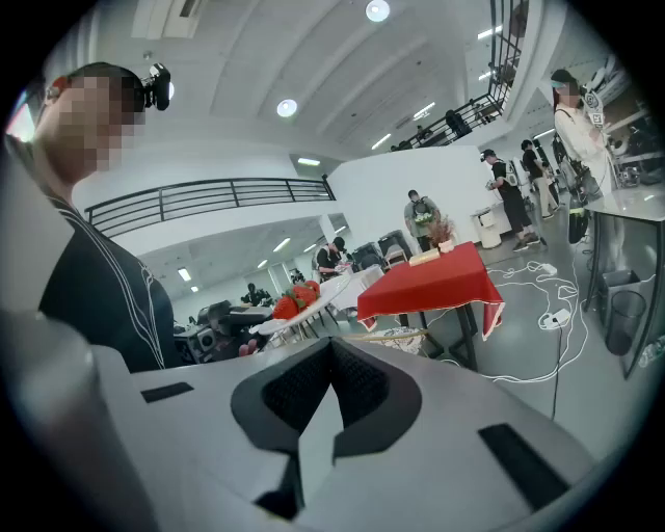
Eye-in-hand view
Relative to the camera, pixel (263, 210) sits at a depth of 3.20 meters.
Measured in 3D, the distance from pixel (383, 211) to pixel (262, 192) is 3.07 meters.
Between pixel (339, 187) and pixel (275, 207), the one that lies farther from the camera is pixel (339, 187).
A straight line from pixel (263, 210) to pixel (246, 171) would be 1.22 meters long.
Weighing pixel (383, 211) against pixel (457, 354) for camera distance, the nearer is pixel (457, 354).
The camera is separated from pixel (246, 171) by 3.25 meters.
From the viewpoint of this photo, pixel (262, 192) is 3.39 meters away.
